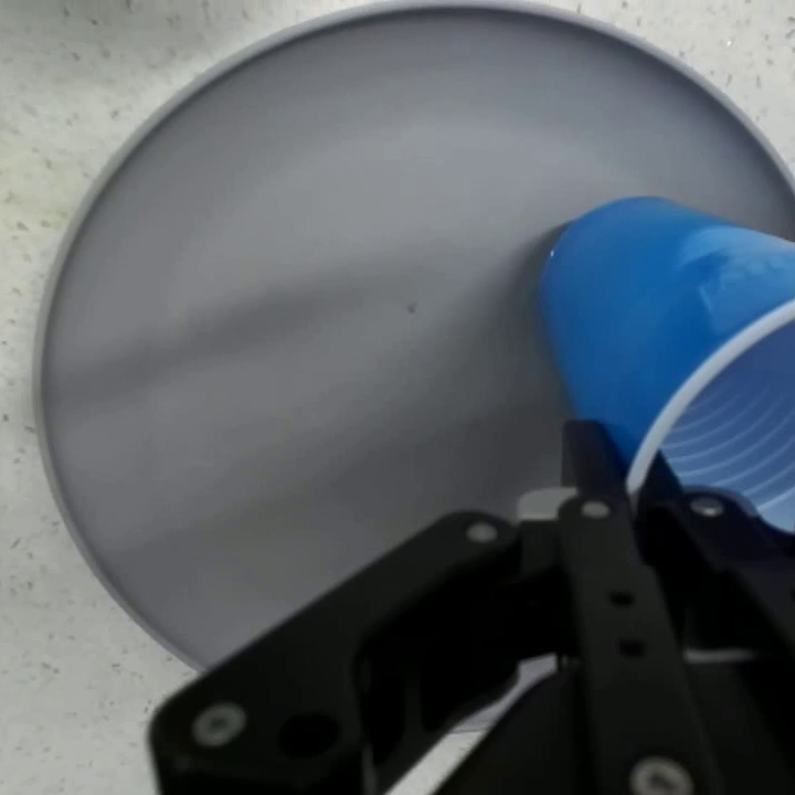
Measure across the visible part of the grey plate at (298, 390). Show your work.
True size ~ 23.7 cm
Edges: (54, 488), (696, 76)
Size in pixels = sqrt((696 - 54)**2 + (488 - 76)**2) = 763 px
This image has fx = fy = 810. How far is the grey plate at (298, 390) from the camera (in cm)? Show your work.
Distance = focal length * true size / size in pixels = 810 * 23.7 / 763 = 25.2 cm
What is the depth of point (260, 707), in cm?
8.5
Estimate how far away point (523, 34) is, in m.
0.228
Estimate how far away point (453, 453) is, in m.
0.288
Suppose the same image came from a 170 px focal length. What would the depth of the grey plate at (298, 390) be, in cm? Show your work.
Distance = focal length * true size / size in pixels = 170 * 23.7 / 763 = 5.3 cm
